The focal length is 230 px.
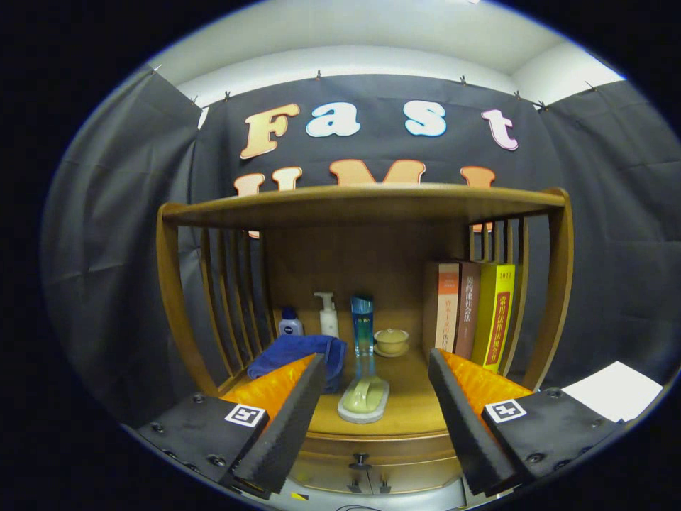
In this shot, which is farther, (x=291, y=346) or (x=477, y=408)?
(x=291, y=346)

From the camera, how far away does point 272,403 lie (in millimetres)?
81

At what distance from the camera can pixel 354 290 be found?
0.604 m

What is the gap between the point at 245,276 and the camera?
51.3 centimetres

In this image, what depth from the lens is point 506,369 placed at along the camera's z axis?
1.001 feet

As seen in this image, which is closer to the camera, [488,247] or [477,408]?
[477,408]

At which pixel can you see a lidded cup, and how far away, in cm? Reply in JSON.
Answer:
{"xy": [391, 341], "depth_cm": 50.4}

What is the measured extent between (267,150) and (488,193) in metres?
0.867

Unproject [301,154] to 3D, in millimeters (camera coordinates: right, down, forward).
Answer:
(-158, -438, 797)

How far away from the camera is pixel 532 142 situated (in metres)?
0.693

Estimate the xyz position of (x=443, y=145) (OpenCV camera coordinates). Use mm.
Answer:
(373, -492, 734)

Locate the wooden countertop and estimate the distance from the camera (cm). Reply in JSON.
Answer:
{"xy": [408, 407], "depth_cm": 31.4}

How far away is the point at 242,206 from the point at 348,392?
1.265 ft

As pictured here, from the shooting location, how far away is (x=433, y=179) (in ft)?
2.422

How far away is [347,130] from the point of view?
774 millimetres

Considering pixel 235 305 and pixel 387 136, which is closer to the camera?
pixel 235 305

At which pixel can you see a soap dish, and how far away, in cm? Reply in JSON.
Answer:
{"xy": [363, 399], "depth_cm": 30.2}

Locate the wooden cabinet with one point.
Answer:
(366, 213)

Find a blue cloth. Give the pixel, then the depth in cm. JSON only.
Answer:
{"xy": [299, 353], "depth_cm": 44.0}

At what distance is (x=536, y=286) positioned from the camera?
0.685 m

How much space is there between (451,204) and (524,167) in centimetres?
86.7

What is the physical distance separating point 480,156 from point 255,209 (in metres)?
0.879
